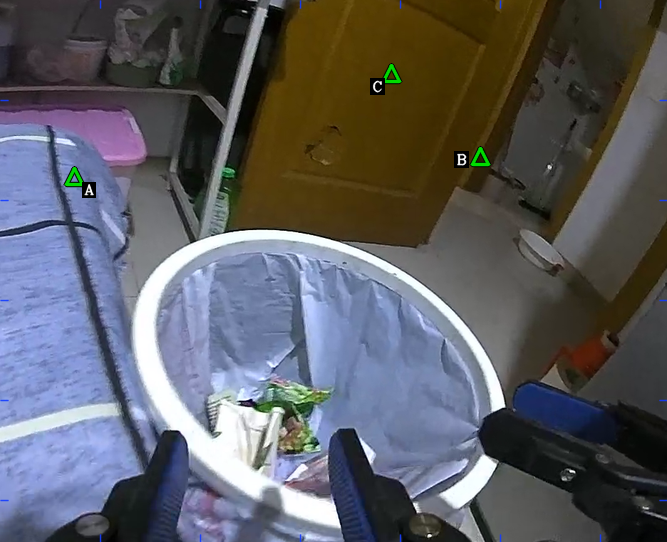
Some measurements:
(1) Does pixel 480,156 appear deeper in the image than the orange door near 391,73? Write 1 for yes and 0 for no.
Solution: 1
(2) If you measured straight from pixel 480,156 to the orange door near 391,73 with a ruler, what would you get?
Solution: 1.698 m
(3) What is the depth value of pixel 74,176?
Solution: 0.316 m
